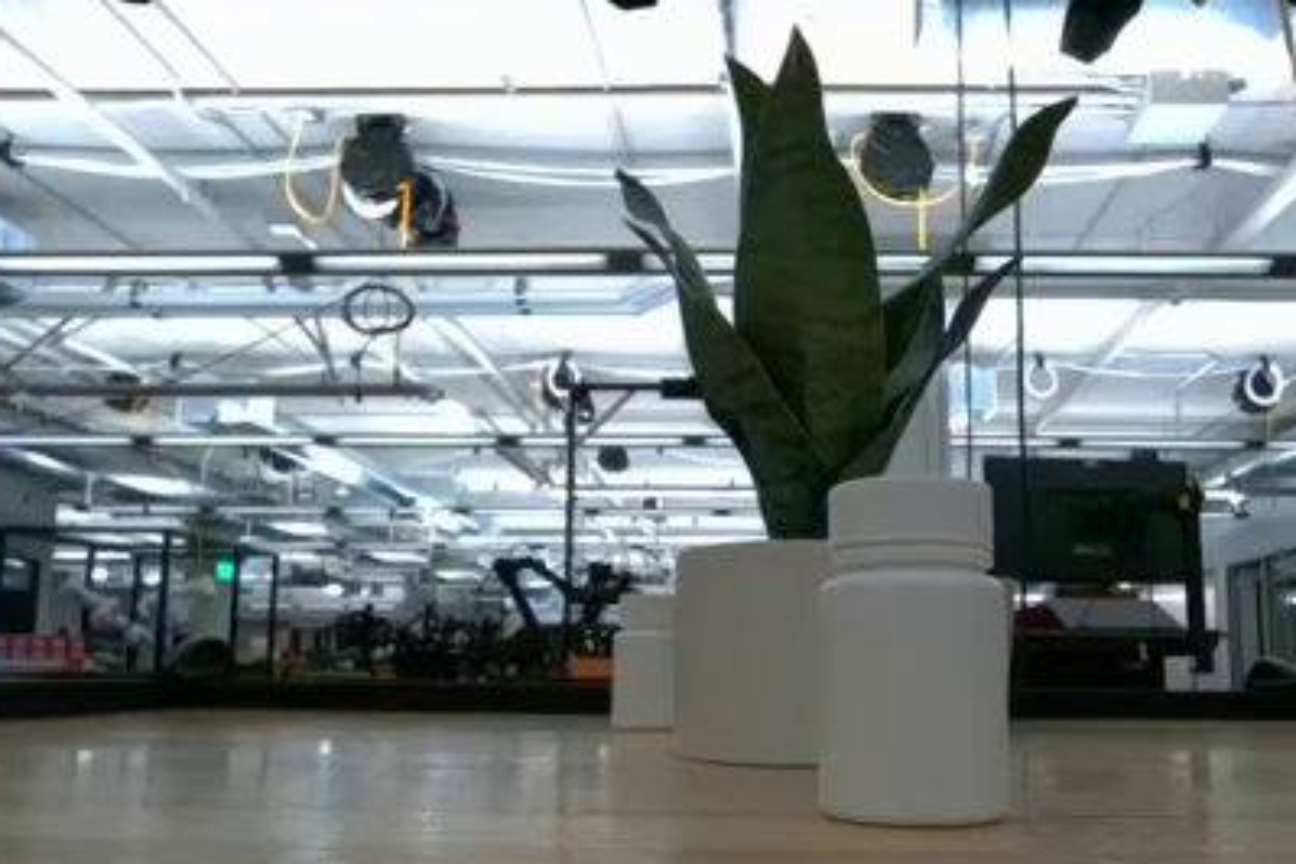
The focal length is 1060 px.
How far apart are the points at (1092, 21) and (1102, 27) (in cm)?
0.5
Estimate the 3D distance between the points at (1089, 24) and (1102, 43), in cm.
1.1
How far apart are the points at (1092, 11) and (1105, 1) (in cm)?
0.5
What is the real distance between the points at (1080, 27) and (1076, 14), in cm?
0.7
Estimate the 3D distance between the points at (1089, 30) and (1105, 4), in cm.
1.3
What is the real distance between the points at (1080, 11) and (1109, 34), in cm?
1.5
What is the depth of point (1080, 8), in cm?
38.2
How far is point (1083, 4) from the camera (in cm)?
38.1
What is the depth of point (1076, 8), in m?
0.383
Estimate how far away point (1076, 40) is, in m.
0.398
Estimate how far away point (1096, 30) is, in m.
0.390
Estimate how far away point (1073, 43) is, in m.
0.401
